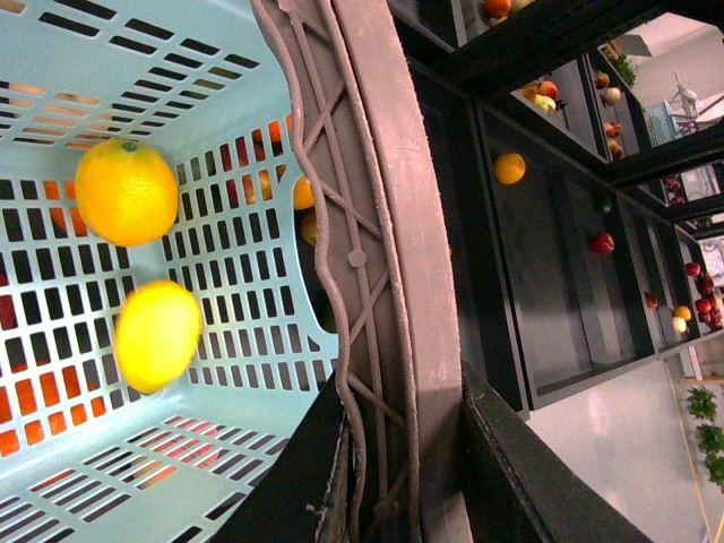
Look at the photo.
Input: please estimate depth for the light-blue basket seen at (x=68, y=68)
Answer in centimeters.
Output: That's 22.8 cm.
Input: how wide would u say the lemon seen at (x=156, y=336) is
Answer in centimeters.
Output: It measures about 6.0 cm.
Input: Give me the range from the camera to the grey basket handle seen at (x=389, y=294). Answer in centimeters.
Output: 8.1 cm or so.
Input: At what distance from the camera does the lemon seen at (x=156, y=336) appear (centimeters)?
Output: Around 30.6 cm.
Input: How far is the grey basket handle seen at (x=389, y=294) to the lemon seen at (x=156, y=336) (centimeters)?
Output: Approximately 27.0 cm.
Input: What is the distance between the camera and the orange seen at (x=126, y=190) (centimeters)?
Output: That's 28.2 cm.
